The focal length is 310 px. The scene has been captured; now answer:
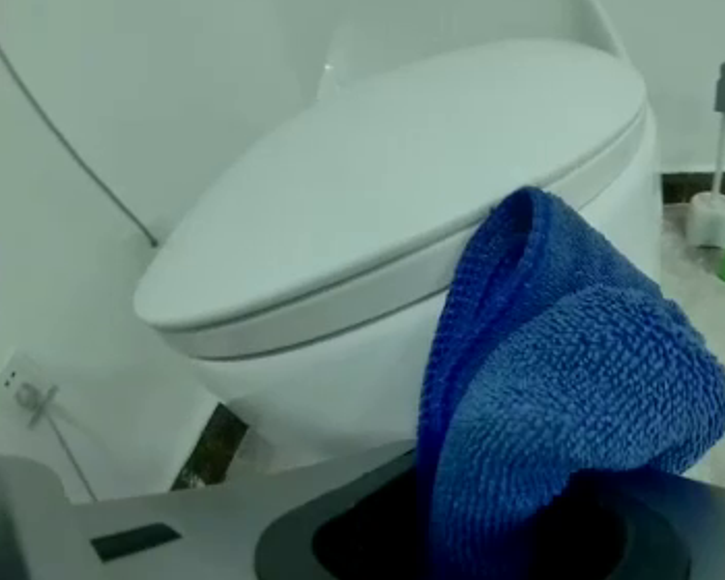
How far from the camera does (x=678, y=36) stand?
0.33 metres

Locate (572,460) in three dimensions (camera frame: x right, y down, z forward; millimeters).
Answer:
(47, 42, 57)

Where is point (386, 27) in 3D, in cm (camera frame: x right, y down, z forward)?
(0.6, -39.2, 40.5)

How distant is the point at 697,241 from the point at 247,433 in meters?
1.11

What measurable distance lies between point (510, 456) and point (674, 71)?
2.914ft

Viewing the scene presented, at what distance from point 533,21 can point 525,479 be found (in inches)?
19.30

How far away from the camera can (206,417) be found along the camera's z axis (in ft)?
2.11

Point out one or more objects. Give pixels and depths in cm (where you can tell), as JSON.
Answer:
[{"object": "toilet brush", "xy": [721, 164]}, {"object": "blue cloth", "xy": [552, 392], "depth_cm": 6.4}]

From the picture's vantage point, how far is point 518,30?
0.31 meters

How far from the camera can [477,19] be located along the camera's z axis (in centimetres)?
33.5

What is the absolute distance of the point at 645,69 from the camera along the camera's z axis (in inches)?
16.68

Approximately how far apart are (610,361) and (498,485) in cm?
4.2

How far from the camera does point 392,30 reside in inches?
15.82

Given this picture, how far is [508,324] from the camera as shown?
0.08 meters

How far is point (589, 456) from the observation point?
5.6 centimetres
